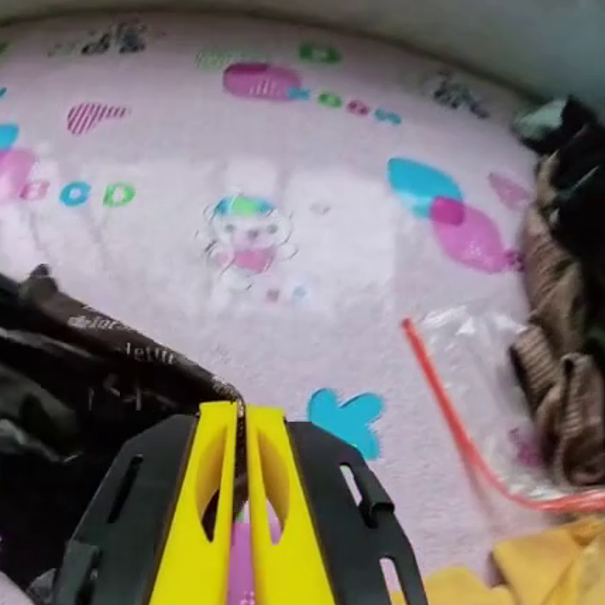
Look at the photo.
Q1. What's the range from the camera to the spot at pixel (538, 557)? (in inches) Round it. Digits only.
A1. 14

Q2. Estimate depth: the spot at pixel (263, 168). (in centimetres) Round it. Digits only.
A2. 57

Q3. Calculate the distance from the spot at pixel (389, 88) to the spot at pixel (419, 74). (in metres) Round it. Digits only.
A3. 0.14

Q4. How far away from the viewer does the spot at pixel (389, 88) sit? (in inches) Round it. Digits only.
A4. 30

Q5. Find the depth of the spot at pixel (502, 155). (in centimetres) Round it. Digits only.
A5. 76

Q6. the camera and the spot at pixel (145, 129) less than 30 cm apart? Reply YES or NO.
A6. NO.

